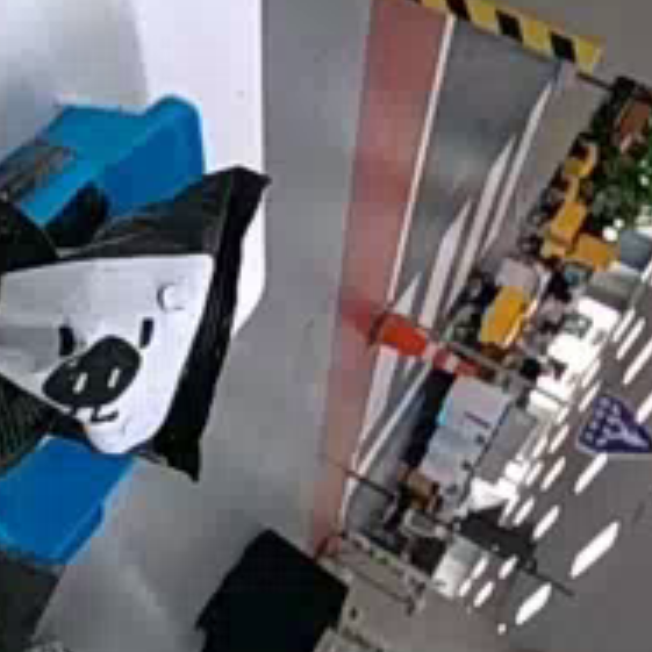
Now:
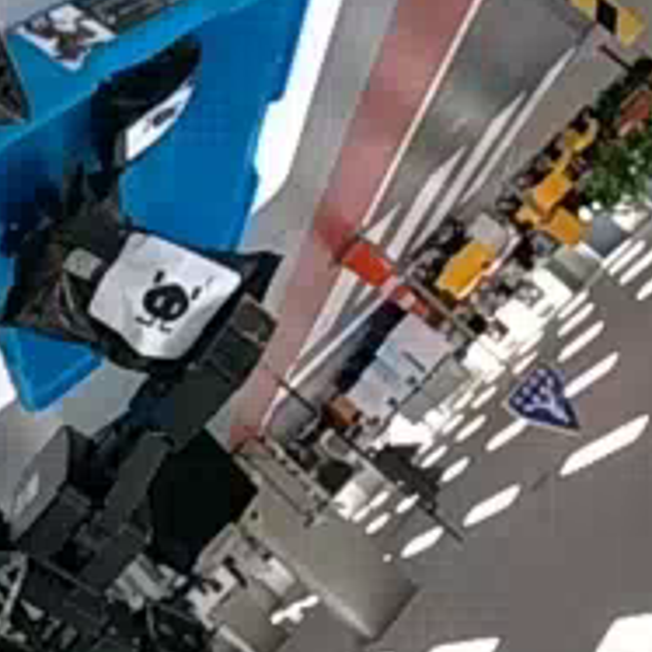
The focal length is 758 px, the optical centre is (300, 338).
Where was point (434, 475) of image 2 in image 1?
[526, 532]
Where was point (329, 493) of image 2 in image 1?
[425, 573]
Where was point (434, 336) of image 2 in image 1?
[490, 390]
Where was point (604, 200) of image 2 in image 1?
[625, 216]
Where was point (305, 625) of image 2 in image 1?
out of view
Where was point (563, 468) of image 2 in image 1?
out of view
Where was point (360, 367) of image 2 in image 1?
[425, 439]
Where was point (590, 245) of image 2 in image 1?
[624, 263]
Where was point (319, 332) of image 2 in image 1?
[373, 416]
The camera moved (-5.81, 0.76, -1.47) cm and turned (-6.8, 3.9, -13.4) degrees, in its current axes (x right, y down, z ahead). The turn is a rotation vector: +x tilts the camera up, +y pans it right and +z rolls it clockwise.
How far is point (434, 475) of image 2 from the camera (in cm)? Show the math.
In image 1: (526, 532)
Lens distortion: small
Without the rotation = (526, 532) rotated by (6.8, -3.9, 13.4) degrees = (428, 476)
Parallax in x = 428 − 434 = -6 px, too small to triangulate
Estimated depth ≈ 856.6 cm
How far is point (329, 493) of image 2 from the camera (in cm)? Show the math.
In image 1: (425, 573)
Lens distortion: small
Without the rotation = (425, 573) rotated by (6.8, -3.9, 13.4) degrees = (325, 493)
Parallax in x = 325 − 329 = -4 px, too small to triangulate
Estimated depth ≈ 843.4 cm
